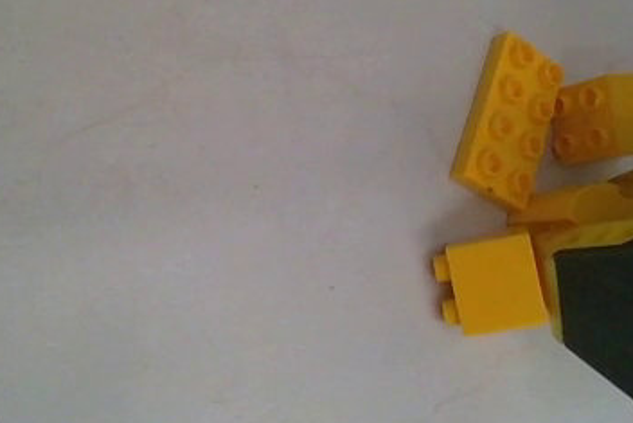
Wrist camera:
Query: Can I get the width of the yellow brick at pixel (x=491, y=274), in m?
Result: roughly 0.031 meters
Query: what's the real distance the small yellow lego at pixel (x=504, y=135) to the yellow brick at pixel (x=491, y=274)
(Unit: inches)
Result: About 2.1 inches.
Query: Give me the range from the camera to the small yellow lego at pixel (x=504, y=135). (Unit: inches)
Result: Depth: 10.4 inches.
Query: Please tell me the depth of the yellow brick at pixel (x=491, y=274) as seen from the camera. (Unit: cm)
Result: 24.2 centimeters.
